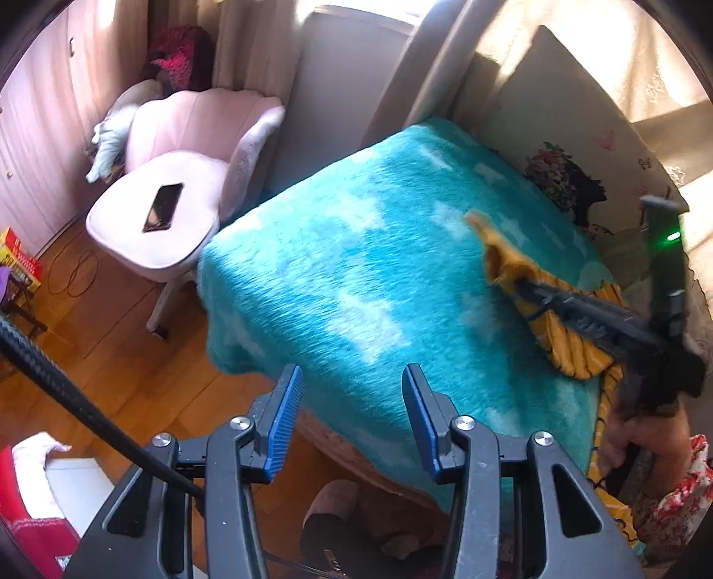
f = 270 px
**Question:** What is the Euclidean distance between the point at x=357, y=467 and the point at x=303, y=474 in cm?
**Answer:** 57.4 cm

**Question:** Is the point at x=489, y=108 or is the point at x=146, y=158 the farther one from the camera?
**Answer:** the point at x=146, y=158

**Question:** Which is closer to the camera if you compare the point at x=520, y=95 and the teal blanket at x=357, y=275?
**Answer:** the teal blanket at x=357, y=275

